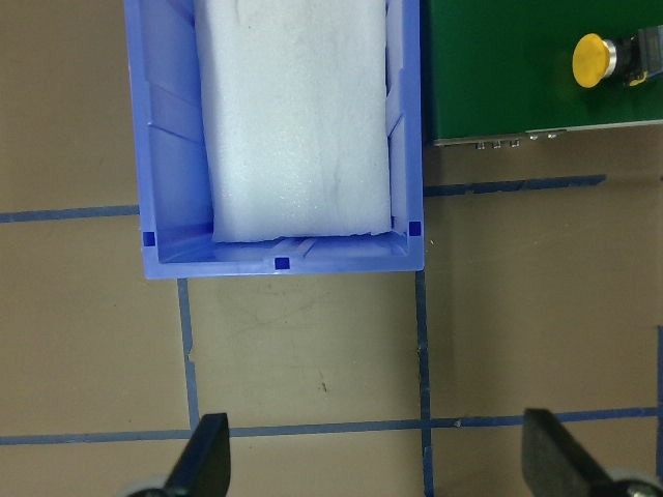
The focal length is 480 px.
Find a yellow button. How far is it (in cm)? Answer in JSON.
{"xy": [591, 54], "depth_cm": 36.9}
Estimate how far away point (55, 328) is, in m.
0.49
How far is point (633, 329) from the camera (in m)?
0.48
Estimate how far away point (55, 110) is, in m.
0.47
